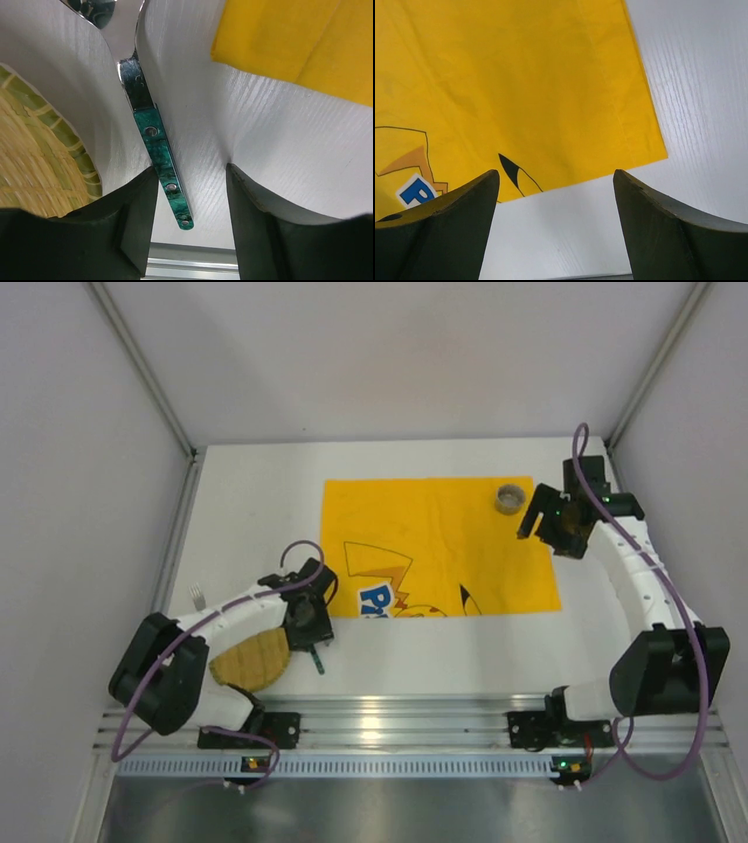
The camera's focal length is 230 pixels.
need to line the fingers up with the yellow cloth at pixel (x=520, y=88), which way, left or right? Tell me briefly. Horizontally, the yellow cloth at pixel (x=520, y=88) is offset from the gripper to the left.
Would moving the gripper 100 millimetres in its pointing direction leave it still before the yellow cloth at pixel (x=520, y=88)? yes
